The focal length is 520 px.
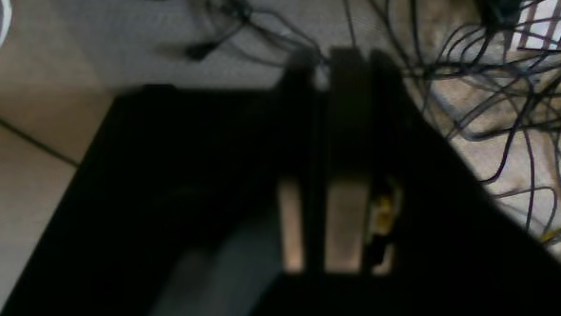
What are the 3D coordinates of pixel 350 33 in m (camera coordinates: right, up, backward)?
(0.098, 0.172, -0.699)

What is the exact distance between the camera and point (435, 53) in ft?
2.276

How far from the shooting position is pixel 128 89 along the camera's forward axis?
2.823 feet

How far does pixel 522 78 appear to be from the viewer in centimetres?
70.4

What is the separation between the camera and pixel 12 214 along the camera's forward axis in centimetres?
114.0

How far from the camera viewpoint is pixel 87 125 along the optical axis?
944mm

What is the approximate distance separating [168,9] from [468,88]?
44.3 centimetres

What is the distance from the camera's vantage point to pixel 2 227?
1.184 meters

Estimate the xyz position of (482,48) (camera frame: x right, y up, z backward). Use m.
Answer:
(0.276, 0.150, -0.672)

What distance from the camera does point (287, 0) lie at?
26.80 inches

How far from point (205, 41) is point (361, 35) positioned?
0.747 feet

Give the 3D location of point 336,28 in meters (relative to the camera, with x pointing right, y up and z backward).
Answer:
(0.078, 0.179, -0.696)

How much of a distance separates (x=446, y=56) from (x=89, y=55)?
0.538 meters

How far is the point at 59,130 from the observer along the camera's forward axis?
97.3 cm

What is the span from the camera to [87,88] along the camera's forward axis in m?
0.879
